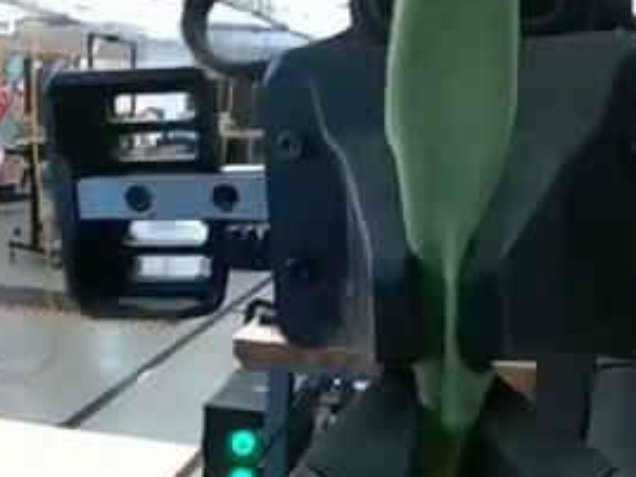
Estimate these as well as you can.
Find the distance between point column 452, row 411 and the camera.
3.6 inches
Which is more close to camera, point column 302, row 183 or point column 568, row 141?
Point column 568, row 141
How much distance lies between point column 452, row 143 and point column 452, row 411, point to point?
1.3 inches
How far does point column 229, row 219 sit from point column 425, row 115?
3.3 inches
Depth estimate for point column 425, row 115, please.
3.6 inches
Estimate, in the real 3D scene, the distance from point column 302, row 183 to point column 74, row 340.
176.5 inches
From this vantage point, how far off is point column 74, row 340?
172.3 inches
